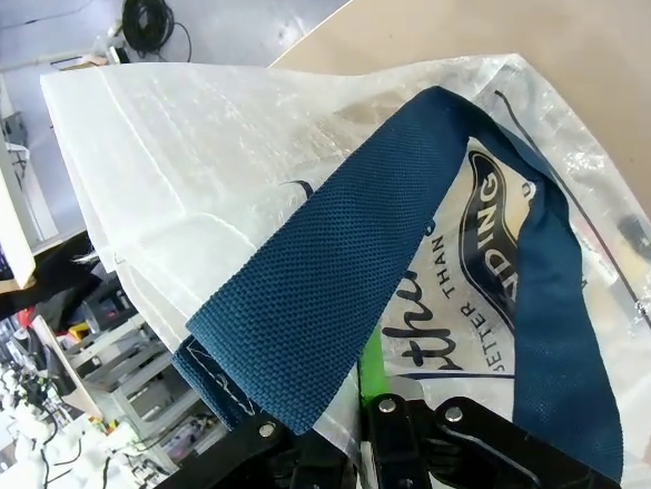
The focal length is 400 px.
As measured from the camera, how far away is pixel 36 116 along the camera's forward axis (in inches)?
111.72

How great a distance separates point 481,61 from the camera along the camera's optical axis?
24.1cm

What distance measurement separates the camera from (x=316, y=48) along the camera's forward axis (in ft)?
1.080

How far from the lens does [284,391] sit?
0.291 ft

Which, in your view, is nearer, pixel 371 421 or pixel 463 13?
pixel 371 421

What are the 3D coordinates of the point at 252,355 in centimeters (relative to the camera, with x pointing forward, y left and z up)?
(8.9, 1.7, -2.6)

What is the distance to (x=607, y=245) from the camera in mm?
223

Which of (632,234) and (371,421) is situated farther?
(632,234)

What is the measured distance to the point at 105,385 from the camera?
2.067 m

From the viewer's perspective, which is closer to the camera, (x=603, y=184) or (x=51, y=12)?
(x=603, y=184)

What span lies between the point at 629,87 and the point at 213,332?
297mm

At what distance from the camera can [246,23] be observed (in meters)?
1.408

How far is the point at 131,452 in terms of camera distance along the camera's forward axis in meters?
2.105

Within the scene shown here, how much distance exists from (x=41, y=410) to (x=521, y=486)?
297.3 cm

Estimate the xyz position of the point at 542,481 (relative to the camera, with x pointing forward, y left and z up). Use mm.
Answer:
(68, -48, -51)

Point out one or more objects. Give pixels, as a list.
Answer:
- navy strap (345, 272)
- navy oval logo (486, 217)

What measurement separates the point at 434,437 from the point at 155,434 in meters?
2.618

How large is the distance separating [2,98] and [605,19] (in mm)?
4933
